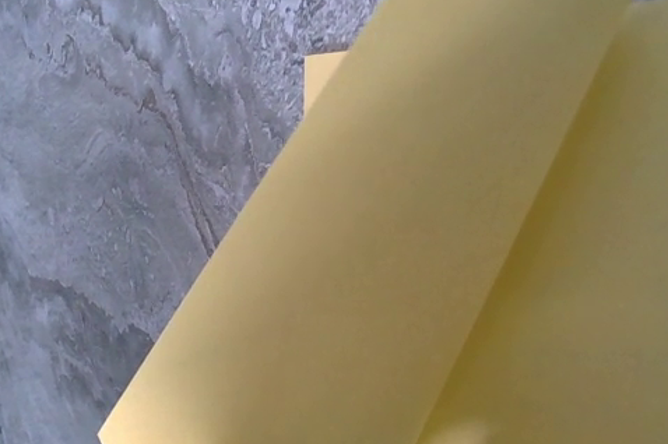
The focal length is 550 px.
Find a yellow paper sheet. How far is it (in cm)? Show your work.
Location: (291, 383)
Endpoints: (246, 208), (474, 319)
Size in pixels = sqrt((474 - 246)^2 + (319 - 208)^2) = 254 px
Physical size: about 3.8 cm
Depth = focal length * physical size / size in pixels = 550 * 3.8 / 254 = 8.2 cm
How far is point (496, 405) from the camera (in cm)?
9.0
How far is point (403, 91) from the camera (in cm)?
7.2
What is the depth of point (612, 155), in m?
0.071
